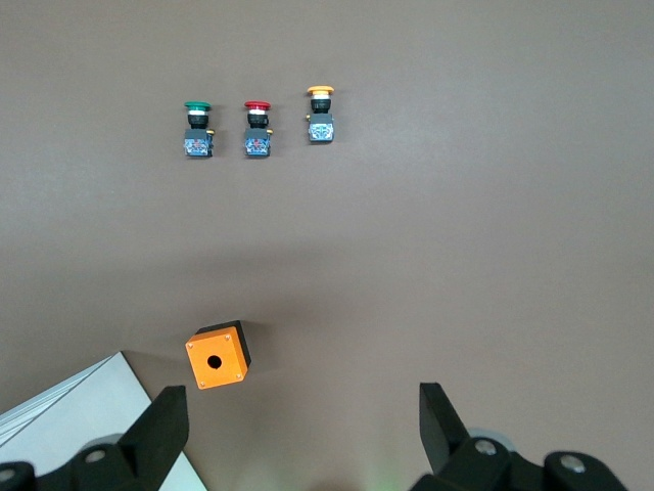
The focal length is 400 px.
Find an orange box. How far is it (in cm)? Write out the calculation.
Position in the image: (219, 355)
Edge pixels: (190, 362), (246, 348)
Apparent size = √((246 - 190)² + (362 - 348)²) = 58 px
Actual size ≈ 8.5 cm
Depth = focal length · actual size / apparent size = 400 · 8.5 / 58 = 58.6 cm
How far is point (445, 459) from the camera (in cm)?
12.1
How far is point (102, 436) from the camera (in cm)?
53.6
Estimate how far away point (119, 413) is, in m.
0.585
